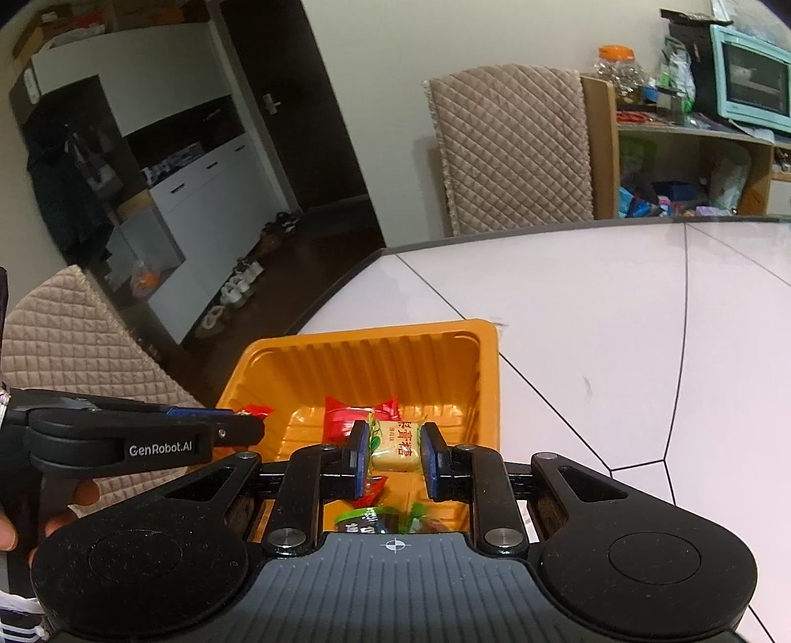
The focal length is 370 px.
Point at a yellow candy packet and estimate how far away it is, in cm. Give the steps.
Location: (396, 445)
Edges: (395, 471), (397, 421)
Size in the image = √((397 - 395)² + (471 - 421)²) = 50 px
Physical size ≈ 2.0 cm
Depth = focal length · physical size / size in the image = 370 · 2.0 / 50 = 14.8 cm
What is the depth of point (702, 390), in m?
0.230
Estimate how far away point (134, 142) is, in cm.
149.3
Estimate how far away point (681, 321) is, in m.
0.287
